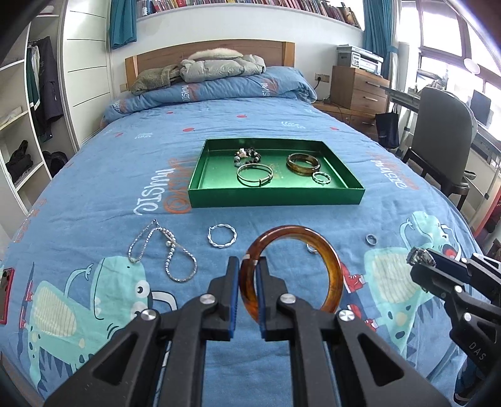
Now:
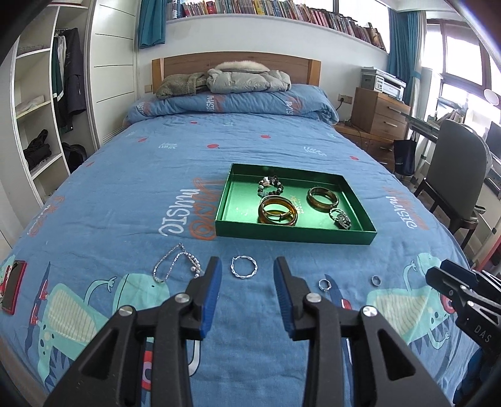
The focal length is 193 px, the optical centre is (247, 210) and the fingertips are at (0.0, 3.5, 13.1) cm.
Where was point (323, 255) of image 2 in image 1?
[309, 217]
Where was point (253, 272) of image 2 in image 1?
[232, 240]
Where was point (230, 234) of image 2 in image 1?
[206, 205]
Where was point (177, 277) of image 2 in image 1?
[152, 254]
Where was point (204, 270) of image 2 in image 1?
[179, 243]
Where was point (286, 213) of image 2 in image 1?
[265, 178]
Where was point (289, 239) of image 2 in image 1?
[270, 203]
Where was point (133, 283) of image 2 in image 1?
[109, 267]
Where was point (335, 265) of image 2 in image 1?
[323, 225]
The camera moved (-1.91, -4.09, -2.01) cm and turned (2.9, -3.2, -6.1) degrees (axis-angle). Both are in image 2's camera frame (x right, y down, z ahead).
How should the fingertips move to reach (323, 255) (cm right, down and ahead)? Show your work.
Match in image 1: (309, 217)
Lens distortion: too large to triangulate
Depth ≈ 30.1 cm
Right of the camera ≈ 12.8 cm
Down from the camera ≈ 7.5 cm
Offset = (right, down, depth) − fingertips = (12.8, 7.5, 30.1) − (0.0, 3.5, 13.1) = (12.8, 4.0, 17.0) cm
Is that point where the fingertips would close? no
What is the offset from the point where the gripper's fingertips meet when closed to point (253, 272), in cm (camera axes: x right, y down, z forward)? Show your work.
Match in image 1: (232, 240)
Lens distortion: too large to triangulate
Depth ≈ 27.5 cm
Right of the camera ≈ 0.8 cm
Down from the camera ≈ 9.2 cm
Offset = (right, down, depth) − fingertips = (0.8, 9.2, 27.5) − (0.0, 3.5, 13.1) = (0.8, 5.7, 14.4) cm
Is that point where the fingertips would close? no
